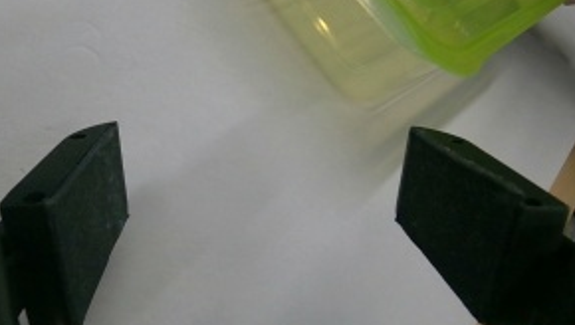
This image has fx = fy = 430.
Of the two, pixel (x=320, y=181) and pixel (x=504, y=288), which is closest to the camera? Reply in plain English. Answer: Pixel (x=504, y=288) is in front.
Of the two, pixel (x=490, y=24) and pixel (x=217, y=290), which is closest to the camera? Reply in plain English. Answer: Pixel (x=217, y=290) is in front.
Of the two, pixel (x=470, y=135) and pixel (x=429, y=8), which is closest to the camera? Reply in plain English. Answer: Pixel (x=429, y=8) is in front.
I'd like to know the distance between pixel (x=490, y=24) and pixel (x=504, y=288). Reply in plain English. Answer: About 13.7 cm.
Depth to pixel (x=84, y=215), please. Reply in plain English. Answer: It's about 7.6 cm away.
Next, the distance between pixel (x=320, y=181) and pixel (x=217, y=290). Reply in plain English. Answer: I get 6.1 cm.
